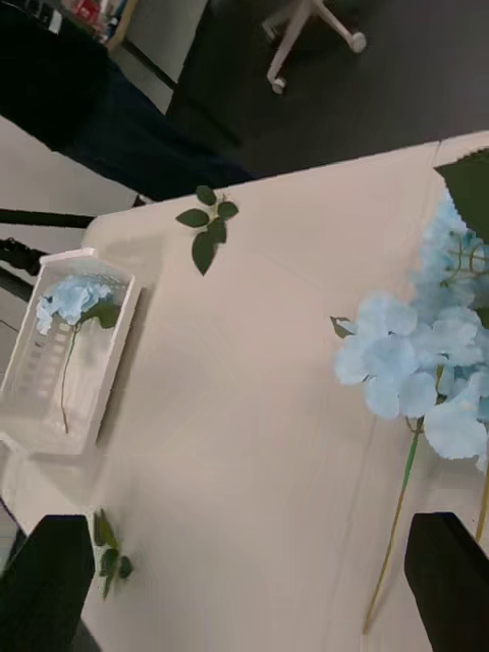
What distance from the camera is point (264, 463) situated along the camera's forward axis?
18.21 inches

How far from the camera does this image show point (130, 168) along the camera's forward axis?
1070 millimetres

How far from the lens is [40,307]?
27.63 inches

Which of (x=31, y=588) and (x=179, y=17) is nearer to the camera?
(x=31, y=588)

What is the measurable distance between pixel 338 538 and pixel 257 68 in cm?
225.1

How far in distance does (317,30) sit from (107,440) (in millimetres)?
1975

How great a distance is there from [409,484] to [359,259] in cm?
24.1

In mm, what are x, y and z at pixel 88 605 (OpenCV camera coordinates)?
(-231, 426, 606)

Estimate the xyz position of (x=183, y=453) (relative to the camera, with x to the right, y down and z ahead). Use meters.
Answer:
(-0.077, 0.176, 0.556)

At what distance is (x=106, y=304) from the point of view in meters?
0.771

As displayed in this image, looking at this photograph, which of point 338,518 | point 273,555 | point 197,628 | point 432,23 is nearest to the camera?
point 338,518

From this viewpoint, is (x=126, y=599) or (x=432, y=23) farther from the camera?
(x=432, y=23)

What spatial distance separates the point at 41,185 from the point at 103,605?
7.080ft

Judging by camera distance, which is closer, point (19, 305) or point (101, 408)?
point (101, 408)

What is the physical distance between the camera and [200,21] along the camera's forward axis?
2.675 meters

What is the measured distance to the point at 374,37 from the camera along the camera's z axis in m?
1.529

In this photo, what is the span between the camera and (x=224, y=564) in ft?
1.505

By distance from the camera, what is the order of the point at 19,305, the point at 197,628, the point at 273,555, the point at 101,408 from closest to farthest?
the point at 273,555 < the point at 197,628 < the point at 101,408 < the point at 19,305

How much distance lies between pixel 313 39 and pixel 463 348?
2012 millimetres

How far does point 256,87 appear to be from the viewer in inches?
78.35

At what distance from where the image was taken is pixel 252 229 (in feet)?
1.963

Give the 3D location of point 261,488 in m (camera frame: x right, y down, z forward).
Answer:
(0.025, 0.184, 0.456)

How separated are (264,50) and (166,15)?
94.1cm
